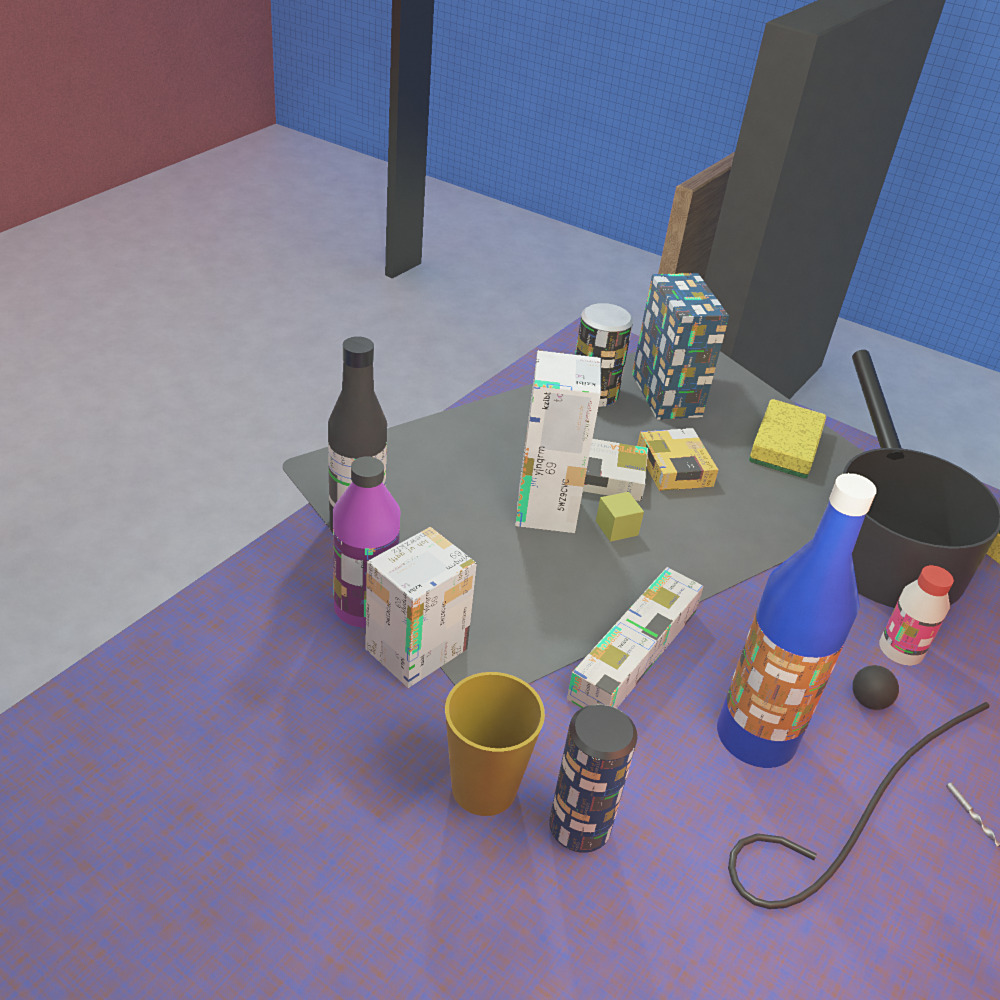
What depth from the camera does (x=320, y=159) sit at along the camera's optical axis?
165.56 inches

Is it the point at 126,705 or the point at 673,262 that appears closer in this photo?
the point at 126,705

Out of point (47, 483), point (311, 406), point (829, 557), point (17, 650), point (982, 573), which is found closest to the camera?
point (829, 557)

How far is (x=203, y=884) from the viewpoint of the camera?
0.82 meters

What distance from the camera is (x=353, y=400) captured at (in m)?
1.03

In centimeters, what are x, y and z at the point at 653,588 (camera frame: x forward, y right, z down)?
(106.5, 15.6, 9.0)

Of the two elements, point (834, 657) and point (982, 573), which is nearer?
point (834, 657)

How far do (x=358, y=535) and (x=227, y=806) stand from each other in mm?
259

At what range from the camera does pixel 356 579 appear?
100.0 cm

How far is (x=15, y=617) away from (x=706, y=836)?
70.39 inches

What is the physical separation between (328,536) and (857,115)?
1890 millimetres

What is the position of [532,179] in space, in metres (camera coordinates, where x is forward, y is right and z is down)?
(3.938, 0.122, -1.202)

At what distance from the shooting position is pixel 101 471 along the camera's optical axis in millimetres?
2609

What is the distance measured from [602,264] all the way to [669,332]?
250.3cm

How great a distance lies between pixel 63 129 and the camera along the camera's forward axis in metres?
3.55

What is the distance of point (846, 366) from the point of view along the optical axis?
10.955 feet

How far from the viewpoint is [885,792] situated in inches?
37.34
